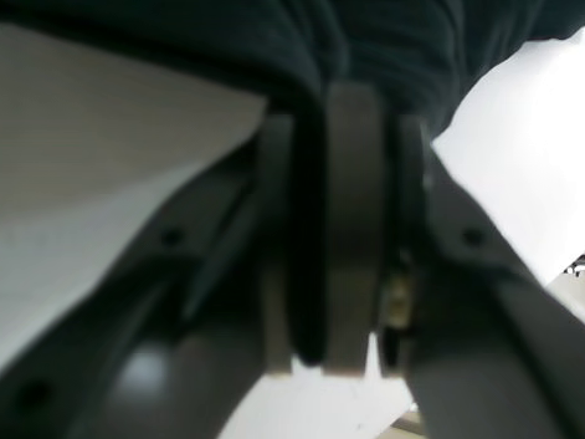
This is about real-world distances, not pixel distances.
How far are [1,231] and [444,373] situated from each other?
0.520 feet

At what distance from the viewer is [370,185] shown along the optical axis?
9.5cm

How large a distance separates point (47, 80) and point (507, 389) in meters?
0.185

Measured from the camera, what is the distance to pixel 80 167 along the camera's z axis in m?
0.219

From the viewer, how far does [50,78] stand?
215 millimetres

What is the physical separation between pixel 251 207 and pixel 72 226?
138 mm

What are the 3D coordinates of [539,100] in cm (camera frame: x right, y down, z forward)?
(13.5, -6.5, 35.7)

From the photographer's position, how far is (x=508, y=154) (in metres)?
0.341

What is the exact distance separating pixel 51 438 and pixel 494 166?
0.998ft

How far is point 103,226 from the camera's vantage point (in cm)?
22.3

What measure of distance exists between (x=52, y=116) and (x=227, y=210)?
0.460 feet

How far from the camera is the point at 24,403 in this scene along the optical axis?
64 millimetres

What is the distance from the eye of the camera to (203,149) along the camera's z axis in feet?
0.801

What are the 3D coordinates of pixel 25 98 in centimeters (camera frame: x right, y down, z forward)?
(-8.2, -3.7, 21.0)

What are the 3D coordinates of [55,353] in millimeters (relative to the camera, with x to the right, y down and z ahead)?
(-23, 13, 70)

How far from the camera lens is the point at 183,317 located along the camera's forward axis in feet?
0.262

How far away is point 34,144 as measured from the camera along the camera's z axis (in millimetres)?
212
